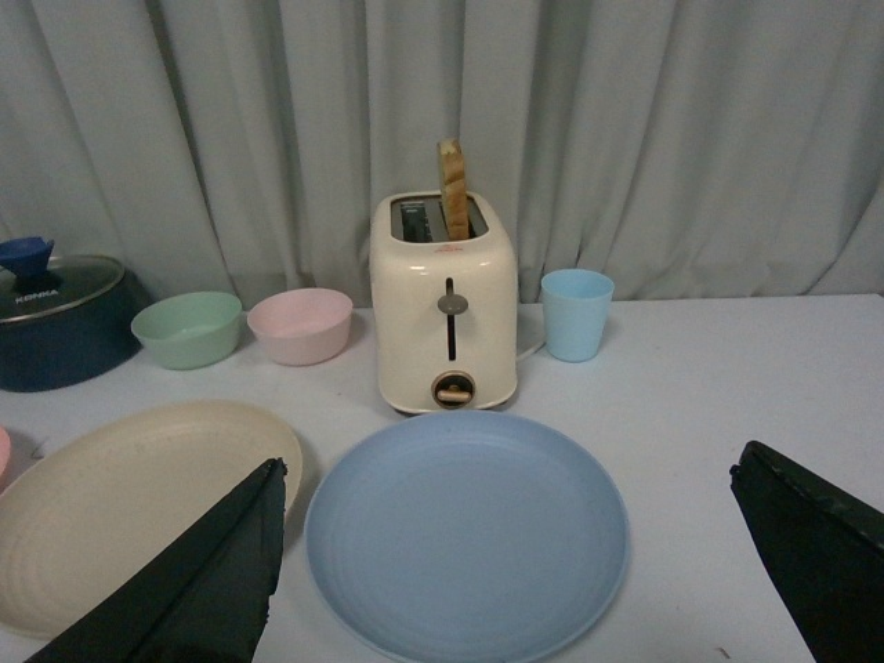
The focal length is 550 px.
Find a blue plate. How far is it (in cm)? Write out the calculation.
Location: (467, 531)
Edges: (305, 537), (629, 537)
Size in the image = 629 − 305 = 324 px
Real size ≈ 22.1 cm
Distance from the camera = focal length × real size / size in the image = 550 × 22.1 / 324 = 37.5 cm
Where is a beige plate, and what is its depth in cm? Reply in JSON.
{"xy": [131, 506], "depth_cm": 43.1}
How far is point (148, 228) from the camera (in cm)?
63.4
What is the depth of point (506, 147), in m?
0.58
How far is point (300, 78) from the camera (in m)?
0.54
